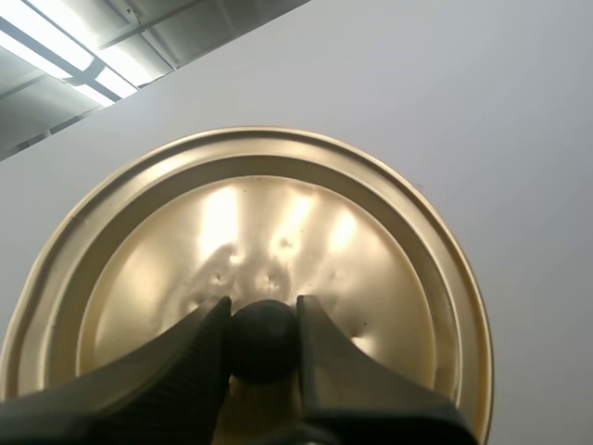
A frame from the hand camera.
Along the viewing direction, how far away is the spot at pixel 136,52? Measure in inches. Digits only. 105.2
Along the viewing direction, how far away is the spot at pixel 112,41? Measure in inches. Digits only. 97.5
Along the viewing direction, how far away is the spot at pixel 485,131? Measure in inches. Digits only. 15.1
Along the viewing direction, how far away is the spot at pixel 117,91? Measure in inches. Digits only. 101.1
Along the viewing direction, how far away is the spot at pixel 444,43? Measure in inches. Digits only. 15.8
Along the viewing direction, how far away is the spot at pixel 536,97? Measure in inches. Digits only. 14.9
